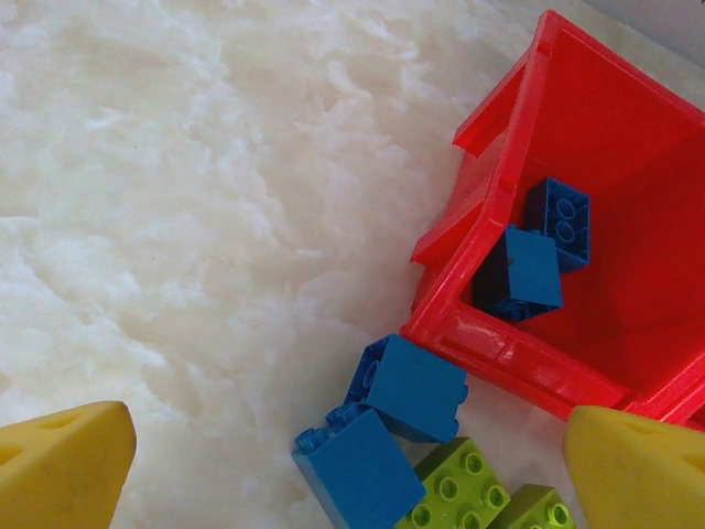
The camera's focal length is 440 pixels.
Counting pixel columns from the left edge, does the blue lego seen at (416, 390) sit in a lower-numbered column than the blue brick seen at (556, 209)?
yes
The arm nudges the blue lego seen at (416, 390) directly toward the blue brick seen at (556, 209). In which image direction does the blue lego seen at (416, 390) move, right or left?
right
